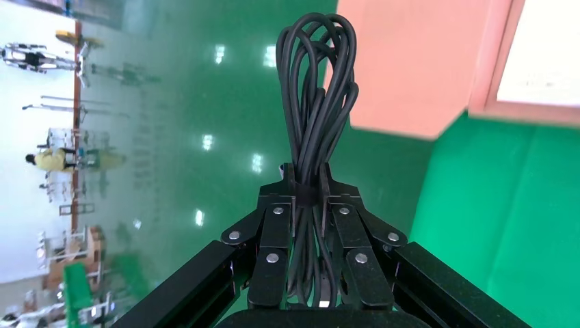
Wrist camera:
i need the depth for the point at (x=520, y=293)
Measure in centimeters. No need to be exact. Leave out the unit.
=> 35
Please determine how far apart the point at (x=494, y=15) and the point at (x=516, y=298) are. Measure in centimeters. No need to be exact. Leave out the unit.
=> 34
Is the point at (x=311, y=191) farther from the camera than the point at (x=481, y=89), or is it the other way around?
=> point at (x=481, y=89)
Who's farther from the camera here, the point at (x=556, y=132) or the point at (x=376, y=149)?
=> point at (x=376, y=149)
